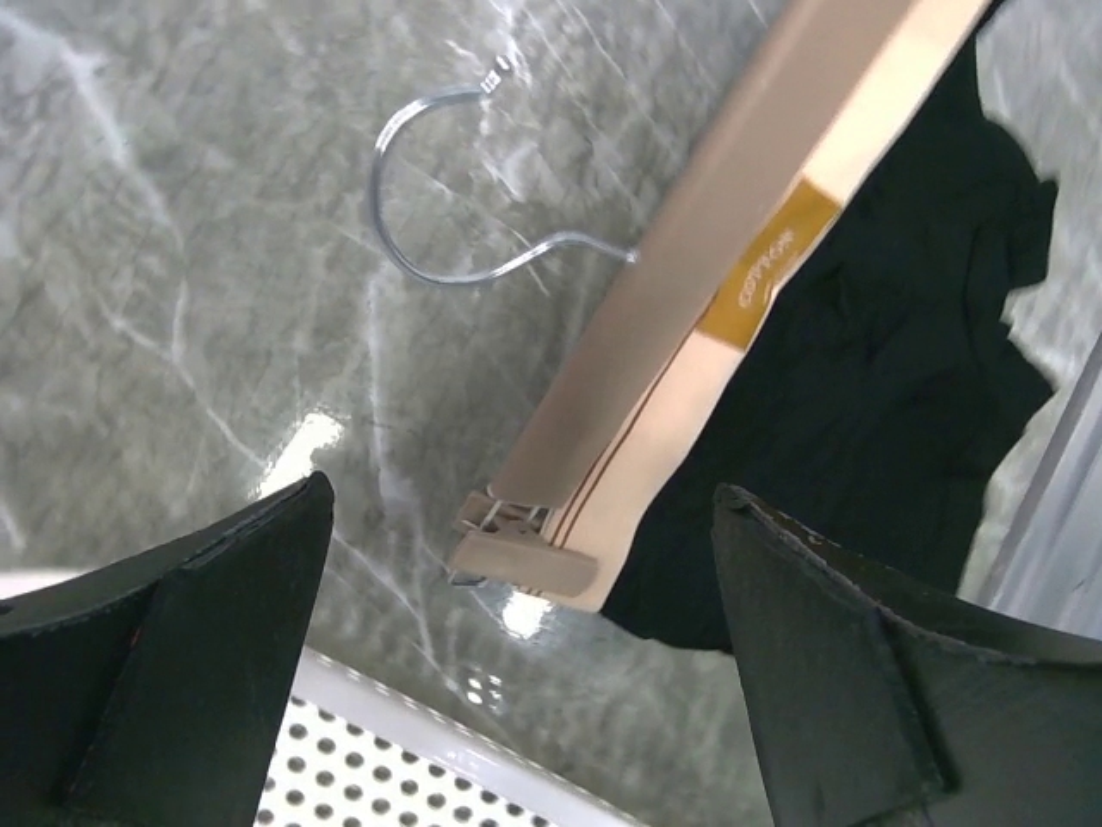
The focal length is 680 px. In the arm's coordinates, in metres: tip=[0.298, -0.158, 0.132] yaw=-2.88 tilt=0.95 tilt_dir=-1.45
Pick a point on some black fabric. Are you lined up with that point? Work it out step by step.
Black fabric: at (882, 395)
Going straight down, the gripper lands at: (476, 478)
Offset right in the picture ≈ 0.181 m
Offset up in the picture ≈ 0.038 m
Picture right, in the arm's axes = (cos(yaw), sin(yaw)) = (cos(-2.88), sin(-2.88)) = (-0.966, -0.259)
Picture up, in the arm's axes = (-sin(yaw), cos(yaw)) = (0.259, -0.966)
Move = offset right * picture right + offset up * picture up = 0.181 * (-0.966, -0.259) + 0.038 * (0.259, -0.966) = (-0.165, -0.084) m
New position = tip + move = (0.298, -0.158) + (-0.165, -0.084) = (0.133, -0.242) m
Distance to move = sqrt((-0.165)^2 + (-0.084)^2) = 0.185 m
Lined up (within 0.02 m)? 0.185 >= 0.02, so no
